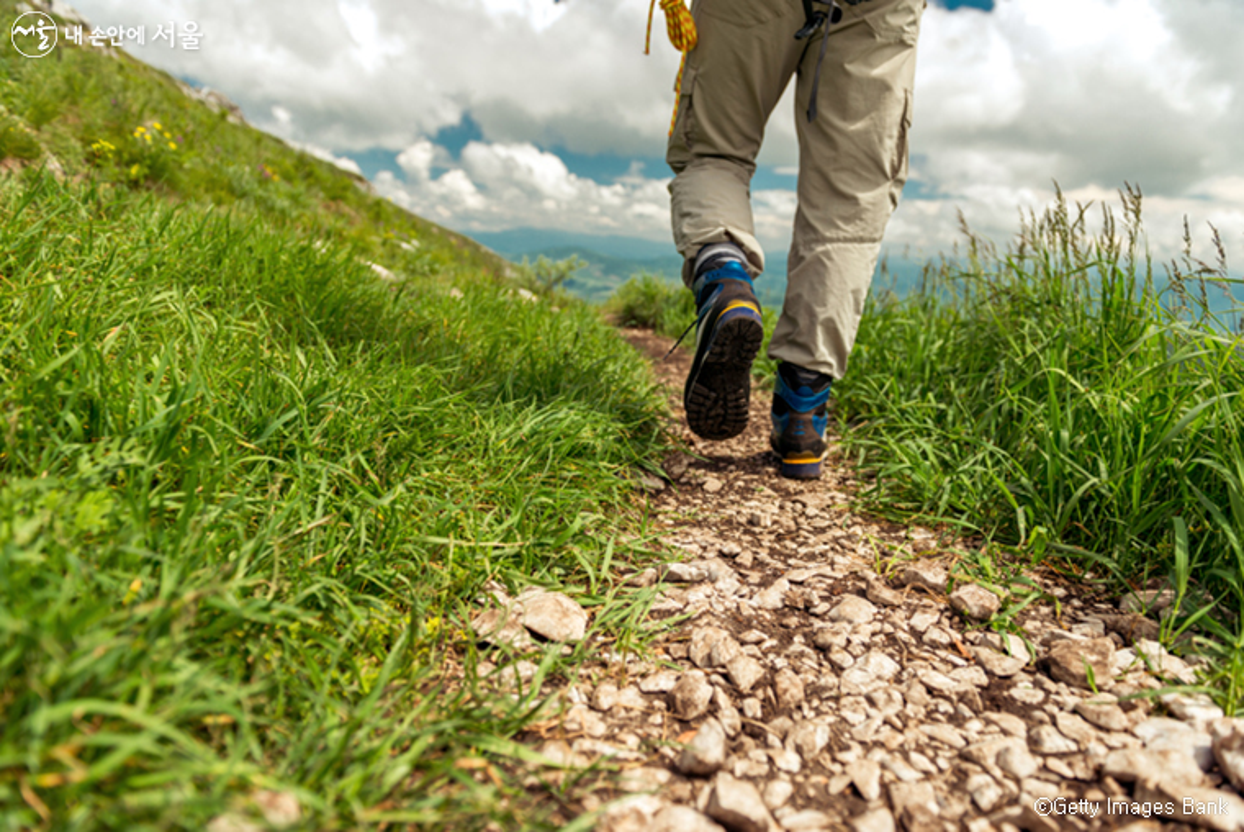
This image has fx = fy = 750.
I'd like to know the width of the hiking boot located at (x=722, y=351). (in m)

My estimate is 0.098 metres.

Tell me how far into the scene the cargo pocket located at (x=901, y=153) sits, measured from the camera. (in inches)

Maybe 48.5 inches.

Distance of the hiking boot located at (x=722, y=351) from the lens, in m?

The camera is 1.149 metres from the hiking boot located at (x=722, y=351).

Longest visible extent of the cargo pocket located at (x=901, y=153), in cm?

It's 19.8 centimetres long.

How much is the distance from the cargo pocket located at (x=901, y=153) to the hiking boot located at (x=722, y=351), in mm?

Estimated: 461 millimetres.

